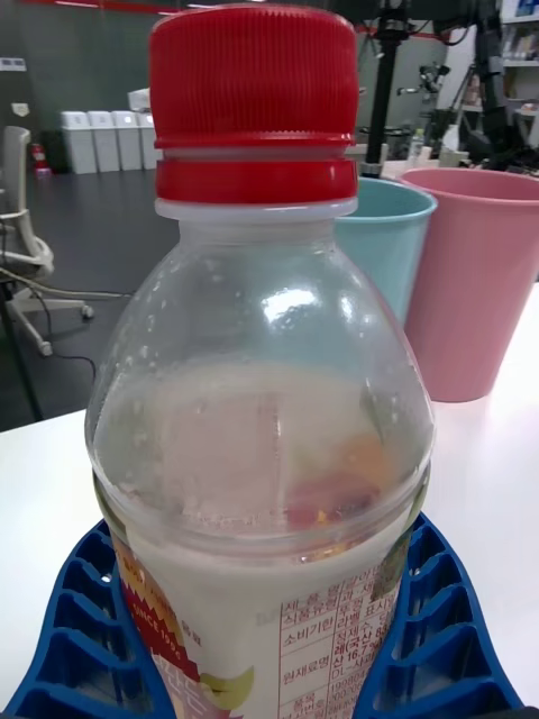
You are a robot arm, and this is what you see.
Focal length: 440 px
> How far into the scene is point (20, 206), counting from the camera (feet)? Round it.
roughly 6 ft
> Point (492, 593) and point (423, 97): which one is nearer to the camera?
point (492, 593)
> From this vantage point, how far off is point (122, 154) (feet)? Round it.
roughly 19 ft
> Which one is closer up, point (430, 509) or point (487, 363)?
point (430, 509)
> i need the depth for point (93, 225)
Measure in feet. Round it.
roughly 13 ft
> If you stretched a string from point (20, 206) straight to point (93, 225), how long would it be (feet)? Round it.
roughly 7 ft
> If you measured straight from point (487, 363) to point (423, 97) with a ruler, what would you get (feet)? Round it.
roughly 27 ft
